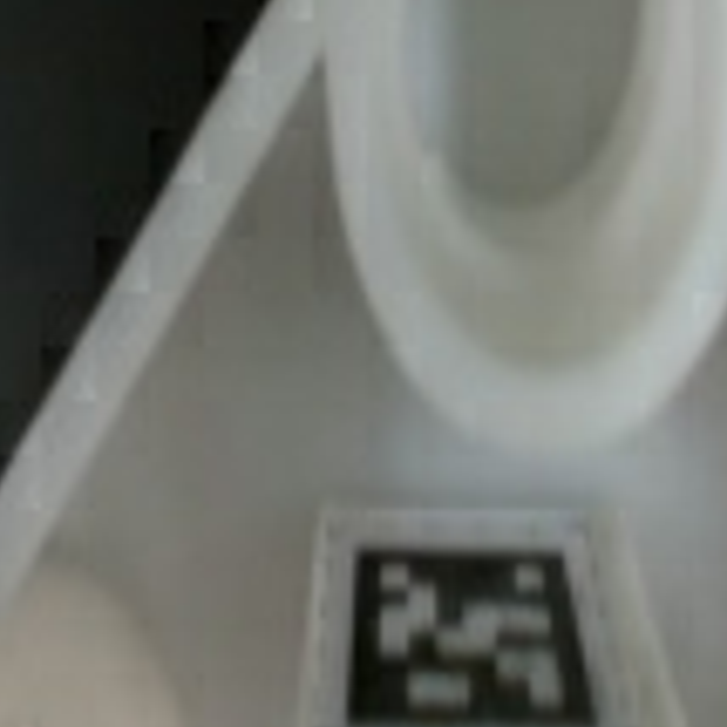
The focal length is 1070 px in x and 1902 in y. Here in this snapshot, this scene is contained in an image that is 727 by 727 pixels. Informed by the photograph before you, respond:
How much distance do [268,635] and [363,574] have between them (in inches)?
0.66

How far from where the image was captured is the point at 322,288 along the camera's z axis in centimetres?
10.8

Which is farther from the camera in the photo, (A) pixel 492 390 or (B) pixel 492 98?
(B) pixel 492 98

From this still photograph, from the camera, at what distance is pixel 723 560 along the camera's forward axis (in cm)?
11.0

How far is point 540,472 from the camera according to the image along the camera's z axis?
0.362ft

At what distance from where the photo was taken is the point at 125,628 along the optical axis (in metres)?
0.114

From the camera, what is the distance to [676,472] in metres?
0.109

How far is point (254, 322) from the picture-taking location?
0.109 m

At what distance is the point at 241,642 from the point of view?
0.375ft

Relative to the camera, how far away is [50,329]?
110mm

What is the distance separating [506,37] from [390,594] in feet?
0.104

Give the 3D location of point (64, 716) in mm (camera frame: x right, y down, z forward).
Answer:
(-29, 20, 110)

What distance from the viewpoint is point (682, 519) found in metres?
0.110

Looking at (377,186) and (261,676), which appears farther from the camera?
(261,676)

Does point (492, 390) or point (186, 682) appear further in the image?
point (186, 682)

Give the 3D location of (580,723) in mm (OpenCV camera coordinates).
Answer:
(17, 16, 86)

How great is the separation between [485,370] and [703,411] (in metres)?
0.036

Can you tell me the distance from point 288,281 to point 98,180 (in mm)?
19

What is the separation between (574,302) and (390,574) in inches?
0.91

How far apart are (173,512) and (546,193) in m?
0.042

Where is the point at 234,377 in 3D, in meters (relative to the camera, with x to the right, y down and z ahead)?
(-0.013, 0.001, 0.110)
